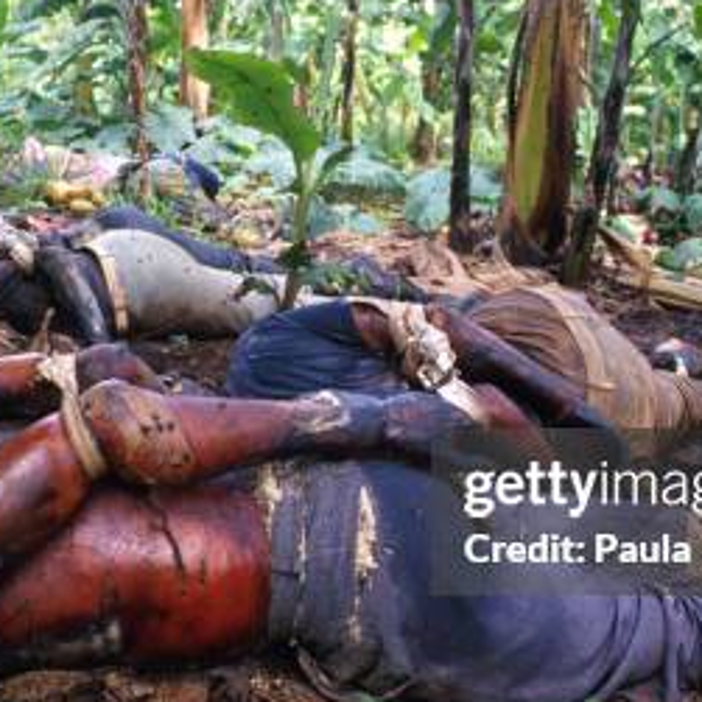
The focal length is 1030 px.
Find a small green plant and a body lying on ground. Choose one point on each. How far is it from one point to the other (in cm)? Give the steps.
Small green plant: pixel (281, 121), depth ≈ 214.7 cm
Body lying on ground: pixel (216, 560), depth ≈ 124.1 cm
Difference in the image plane ≈ 71.1 cm
Depth difference = 214.7 - 124.1 = 90.6 cm
Distance = √(difference in the image plane² + depth difference²) = √(71.1² + 90.6²) = 115.2 cm
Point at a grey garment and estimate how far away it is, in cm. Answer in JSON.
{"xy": [527, 630], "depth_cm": 125.3}
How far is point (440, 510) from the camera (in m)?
1.29
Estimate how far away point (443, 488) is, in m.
1.31
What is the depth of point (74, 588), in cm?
119.5
